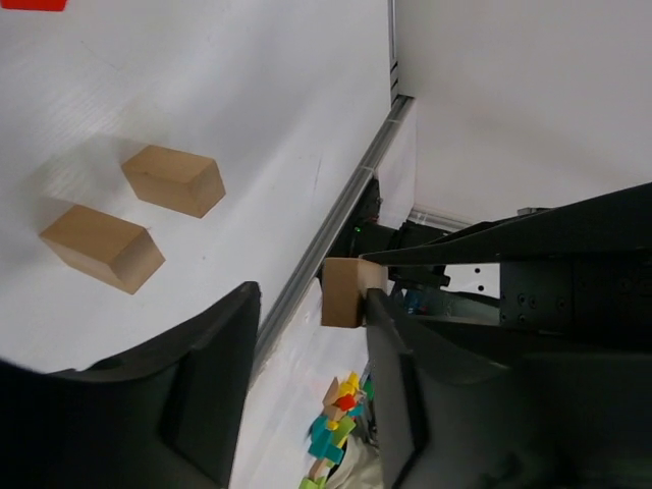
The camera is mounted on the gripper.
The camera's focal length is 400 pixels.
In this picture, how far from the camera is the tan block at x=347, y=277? 14.2 cm
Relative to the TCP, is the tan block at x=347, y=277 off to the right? Yep
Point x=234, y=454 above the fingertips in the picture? Nope
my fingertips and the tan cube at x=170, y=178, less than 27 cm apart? Yep
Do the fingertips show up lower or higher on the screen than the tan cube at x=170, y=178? Lower
